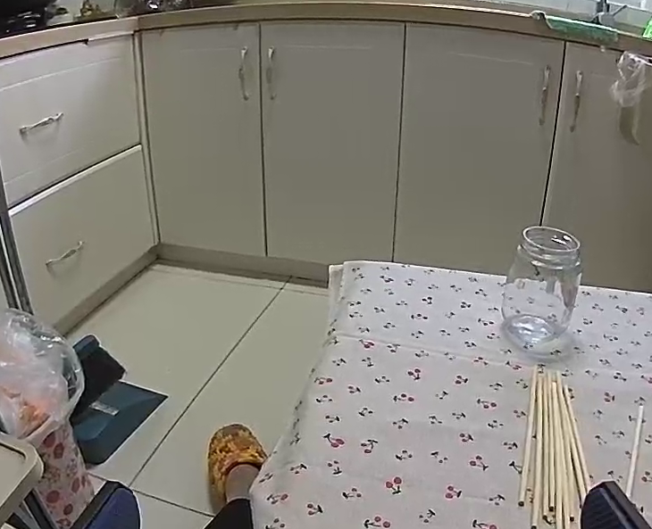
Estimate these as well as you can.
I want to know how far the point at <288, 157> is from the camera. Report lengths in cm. 146.3 cm
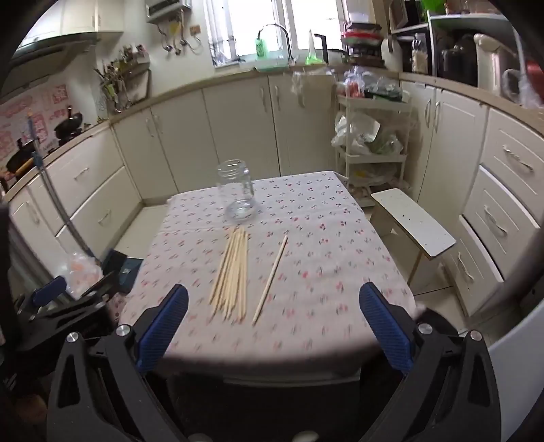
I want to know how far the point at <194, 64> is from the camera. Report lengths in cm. 118.6 cm
